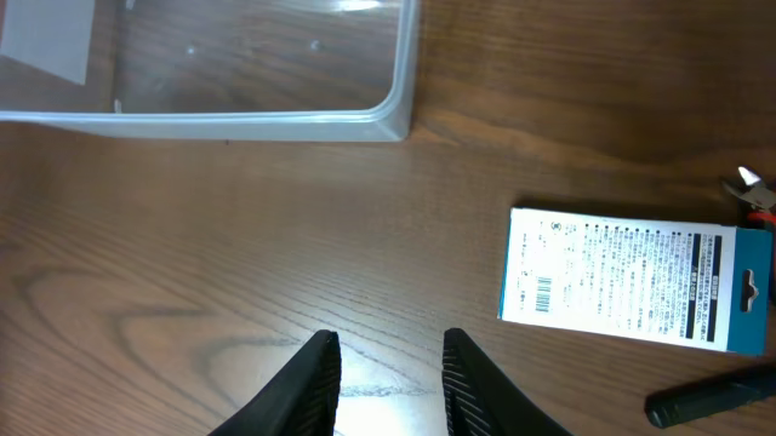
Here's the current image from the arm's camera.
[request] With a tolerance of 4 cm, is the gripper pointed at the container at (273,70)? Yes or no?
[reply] no
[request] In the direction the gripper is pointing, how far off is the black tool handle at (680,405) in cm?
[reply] 10.4 cm
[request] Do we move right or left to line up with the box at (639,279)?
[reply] right
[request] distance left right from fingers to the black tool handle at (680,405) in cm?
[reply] right by 18.6 cm
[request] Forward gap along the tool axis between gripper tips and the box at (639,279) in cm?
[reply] 13.6 cm
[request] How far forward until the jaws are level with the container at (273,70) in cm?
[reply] 28.5 cm
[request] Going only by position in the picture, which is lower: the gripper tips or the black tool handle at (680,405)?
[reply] the black tool handle at (680,405)
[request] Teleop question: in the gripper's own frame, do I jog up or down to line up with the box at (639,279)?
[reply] down
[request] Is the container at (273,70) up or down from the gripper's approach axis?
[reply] up
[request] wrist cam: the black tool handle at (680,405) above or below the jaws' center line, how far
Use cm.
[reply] down by 13.9 cm
